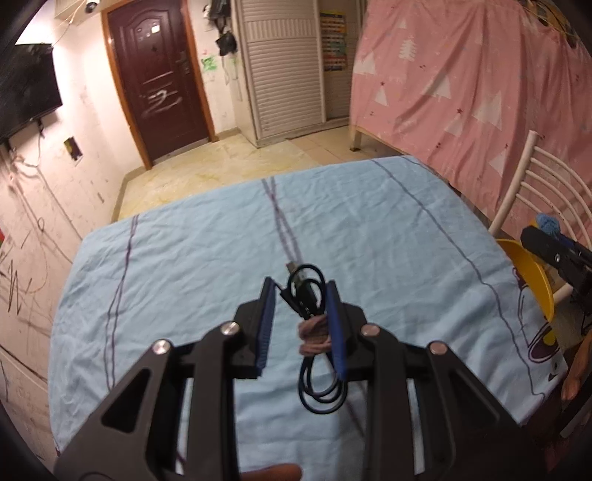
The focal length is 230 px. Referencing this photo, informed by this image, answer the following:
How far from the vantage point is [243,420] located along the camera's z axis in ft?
0.374

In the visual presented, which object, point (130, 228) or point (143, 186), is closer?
point (130, 228)

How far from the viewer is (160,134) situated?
1958mm

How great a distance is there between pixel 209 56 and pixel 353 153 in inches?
69.50

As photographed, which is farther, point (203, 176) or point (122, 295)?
point (203, 176)

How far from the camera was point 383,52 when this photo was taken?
1128 millimetres

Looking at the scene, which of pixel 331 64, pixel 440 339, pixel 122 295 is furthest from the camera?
pixel 331 64

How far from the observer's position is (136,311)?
174 millimetres

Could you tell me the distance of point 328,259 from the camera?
0.208 meters

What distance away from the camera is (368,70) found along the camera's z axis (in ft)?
4.280

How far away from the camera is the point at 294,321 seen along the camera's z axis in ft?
0.556

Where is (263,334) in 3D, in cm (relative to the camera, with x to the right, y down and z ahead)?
(-1.4, 3.9, 8.2)

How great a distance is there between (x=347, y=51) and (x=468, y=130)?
162.3cm

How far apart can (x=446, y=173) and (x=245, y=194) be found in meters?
1.313

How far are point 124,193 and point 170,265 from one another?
2351 millimetres

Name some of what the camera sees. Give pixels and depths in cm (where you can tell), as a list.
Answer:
- light blue cloth (229, 237): 23.6 cm
- coiled black cable (306, 303)

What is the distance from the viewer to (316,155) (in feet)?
6.086

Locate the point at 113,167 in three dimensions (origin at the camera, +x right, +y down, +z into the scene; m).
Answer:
(-1.905, -0.680, 1.685)
